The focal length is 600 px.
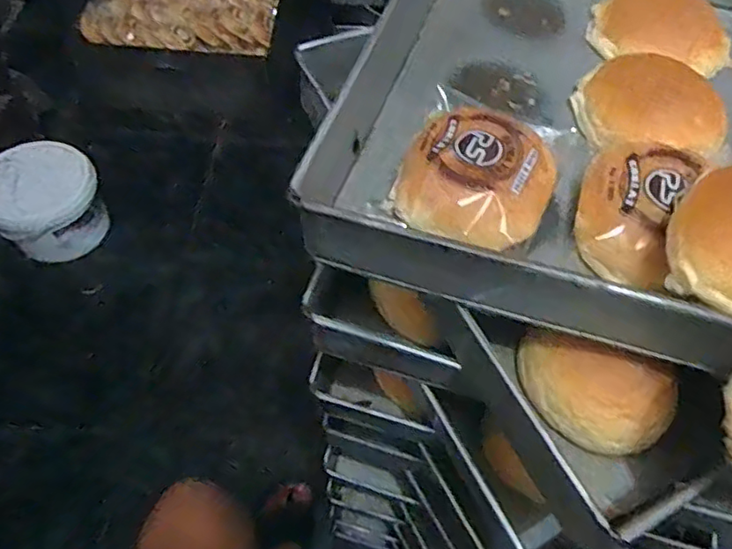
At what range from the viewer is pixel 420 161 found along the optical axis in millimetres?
360

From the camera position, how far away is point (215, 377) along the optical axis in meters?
1.22

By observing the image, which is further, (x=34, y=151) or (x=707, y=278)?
(x=34, y=151)

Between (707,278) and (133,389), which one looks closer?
(707,278)

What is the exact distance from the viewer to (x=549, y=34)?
0.50 metres

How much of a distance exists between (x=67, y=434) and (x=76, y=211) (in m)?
0.46

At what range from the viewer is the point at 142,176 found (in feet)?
4.98

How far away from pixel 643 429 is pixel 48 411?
1.21m

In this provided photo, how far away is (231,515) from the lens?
0.66m

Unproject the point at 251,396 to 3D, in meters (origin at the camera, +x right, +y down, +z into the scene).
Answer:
(-0.217, 0.234, 1.185)

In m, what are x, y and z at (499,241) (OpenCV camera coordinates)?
(0.078, -0.019, 0.342)

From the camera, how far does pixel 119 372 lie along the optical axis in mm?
1272

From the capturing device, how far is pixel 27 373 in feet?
4.17

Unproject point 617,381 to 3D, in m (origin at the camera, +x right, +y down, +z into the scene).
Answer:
(0.150, 0.064, 0.345)

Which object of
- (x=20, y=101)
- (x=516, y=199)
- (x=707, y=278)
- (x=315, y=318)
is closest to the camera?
(x=707, y=278)

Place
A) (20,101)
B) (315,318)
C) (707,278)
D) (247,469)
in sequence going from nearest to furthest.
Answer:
(707,278) → (315,318) → (247,469) → (20,101)

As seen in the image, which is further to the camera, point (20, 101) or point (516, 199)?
point (20, 101)

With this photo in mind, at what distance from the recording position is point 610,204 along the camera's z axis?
34.8 cm

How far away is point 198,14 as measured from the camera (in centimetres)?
160.7

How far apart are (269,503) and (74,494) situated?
14.19 inches

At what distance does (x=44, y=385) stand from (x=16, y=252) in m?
0.28

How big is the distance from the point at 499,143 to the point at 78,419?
1139mm

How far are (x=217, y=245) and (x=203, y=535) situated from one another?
828mm
